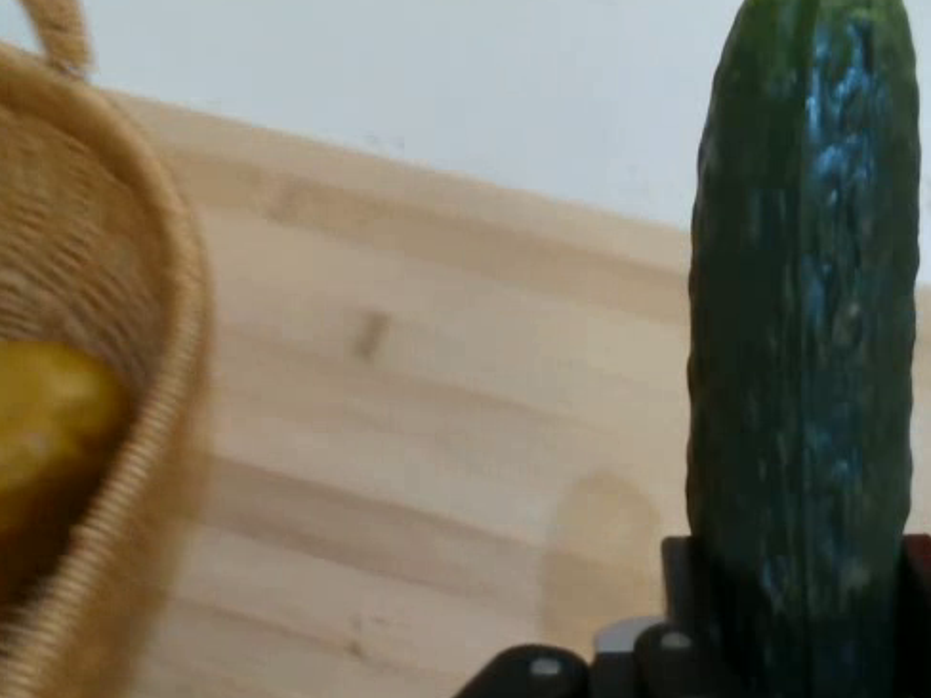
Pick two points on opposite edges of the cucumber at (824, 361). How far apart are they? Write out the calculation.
True size ~ 3.1 cm
Opposite edges: (688, 360), (910, 362)
Apparent size = sqrt((910 - 688)**2 + (362 - 360)**2) = 222 px
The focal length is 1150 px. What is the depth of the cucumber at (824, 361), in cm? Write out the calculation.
Distance = focal length * true size / apparent size = 1150 * 3.1 / 222 = 16.1 cm
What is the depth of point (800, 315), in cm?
15.4
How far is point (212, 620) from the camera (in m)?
0.36
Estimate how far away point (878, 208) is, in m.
0.15
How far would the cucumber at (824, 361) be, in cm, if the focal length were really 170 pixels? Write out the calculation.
Distance = focal length * true size / apparent size = 170 * 3.1 / 222 = 2.4 cm
